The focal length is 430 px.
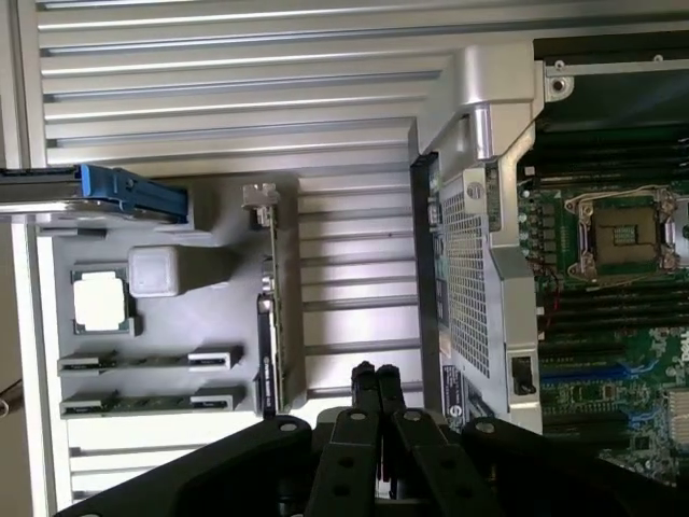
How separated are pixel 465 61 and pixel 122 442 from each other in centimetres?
40.4

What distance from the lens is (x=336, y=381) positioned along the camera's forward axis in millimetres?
377

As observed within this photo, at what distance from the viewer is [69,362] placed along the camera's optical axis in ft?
1.15

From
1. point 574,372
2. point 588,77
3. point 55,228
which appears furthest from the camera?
point 574,372

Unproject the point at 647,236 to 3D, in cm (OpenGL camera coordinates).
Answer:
(26.1, 2.3, -36.0)

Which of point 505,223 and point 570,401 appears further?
point 570,401

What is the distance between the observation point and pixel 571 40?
0.688 ft

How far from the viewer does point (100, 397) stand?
357 mm

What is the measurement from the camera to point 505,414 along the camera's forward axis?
21.9 centimetres

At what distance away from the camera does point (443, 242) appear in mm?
327

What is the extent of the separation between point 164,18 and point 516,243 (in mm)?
357

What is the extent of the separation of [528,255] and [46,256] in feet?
1.39

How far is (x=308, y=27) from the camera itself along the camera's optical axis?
0.37m

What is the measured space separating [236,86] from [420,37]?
0.17 metres

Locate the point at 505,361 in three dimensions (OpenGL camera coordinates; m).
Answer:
(0.082, -0.050, -0.214)

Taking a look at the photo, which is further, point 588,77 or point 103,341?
point 103,341

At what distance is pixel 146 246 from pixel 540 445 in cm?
21.0

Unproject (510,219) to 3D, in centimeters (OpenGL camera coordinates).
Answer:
(9.0, 2.4, -22.7)

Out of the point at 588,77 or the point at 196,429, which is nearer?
the point at 588,77

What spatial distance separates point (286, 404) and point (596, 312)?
0.890 feet

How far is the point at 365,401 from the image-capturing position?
0.13 m

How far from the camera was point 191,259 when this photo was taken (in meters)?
0.26

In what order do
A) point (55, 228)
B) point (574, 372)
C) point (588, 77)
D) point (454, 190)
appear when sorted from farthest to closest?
point (574, 372)
point (55, 228)
point (454, 190)
point (588, 77)
